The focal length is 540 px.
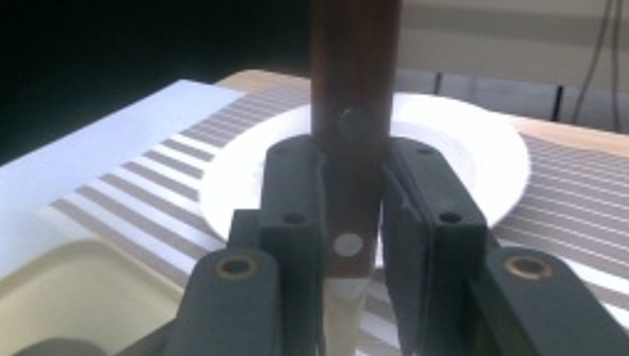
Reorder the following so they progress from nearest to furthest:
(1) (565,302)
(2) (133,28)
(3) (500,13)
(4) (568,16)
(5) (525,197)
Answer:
(1) (565,302) < (5) (525,197) < (2) (133,28) < (4) (568,16) < (3) (500,13)

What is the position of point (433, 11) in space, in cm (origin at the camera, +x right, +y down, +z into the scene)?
(35.1, -49.3, 157.9)

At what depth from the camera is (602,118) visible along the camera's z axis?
145.2 centimetres

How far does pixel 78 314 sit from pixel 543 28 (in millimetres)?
1408

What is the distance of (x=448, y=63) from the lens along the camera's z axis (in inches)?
64.43

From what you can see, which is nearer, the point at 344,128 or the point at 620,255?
the point at 344,128

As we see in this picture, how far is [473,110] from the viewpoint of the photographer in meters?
0.39

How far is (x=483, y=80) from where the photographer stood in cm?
159.2

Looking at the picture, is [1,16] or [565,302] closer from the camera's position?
[565,302]

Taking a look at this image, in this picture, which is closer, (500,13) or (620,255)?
(620,255)

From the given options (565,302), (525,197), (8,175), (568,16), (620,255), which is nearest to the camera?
(565,302)

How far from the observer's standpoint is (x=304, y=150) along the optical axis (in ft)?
0.28

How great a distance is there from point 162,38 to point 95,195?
24.69 inches

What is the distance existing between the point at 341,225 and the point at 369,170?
0.01m

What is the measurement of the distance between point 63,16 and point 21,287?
0.65 metres

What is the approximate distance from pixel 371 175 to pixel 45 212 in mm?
410

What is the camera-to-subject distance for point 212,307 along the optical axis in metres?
0.06

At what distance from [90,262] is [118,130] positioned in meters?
0.23

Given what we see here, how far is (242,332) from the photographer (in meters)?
0.06

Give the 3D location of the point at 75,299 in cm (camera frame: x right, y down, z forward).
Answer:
(-14.6, 7.4, 32.9)

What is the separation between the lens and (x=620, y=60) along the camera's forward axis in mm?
1347

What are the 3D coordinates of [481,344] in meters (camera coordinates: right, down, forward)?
(0.022, 0.022, 0.073)

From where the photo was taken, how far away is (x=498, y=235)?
1.079 feet
